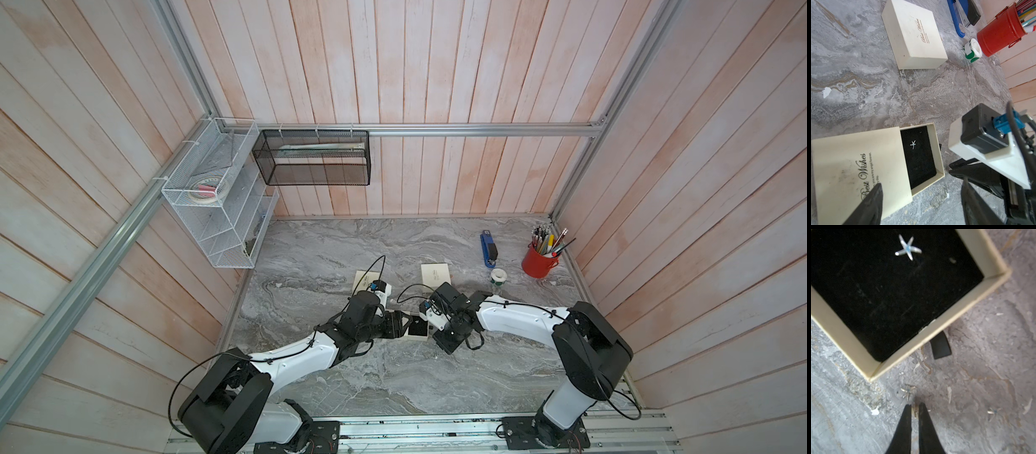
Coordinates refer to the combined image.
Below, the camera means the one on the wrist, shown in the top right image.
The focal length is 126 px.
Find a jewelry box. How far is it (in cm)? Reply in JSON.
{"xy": [854, 171], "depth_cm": 11.0}
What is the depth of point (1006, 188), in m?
0.144
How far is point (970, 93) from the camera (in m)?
0.325
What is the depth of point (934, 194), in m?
0.195
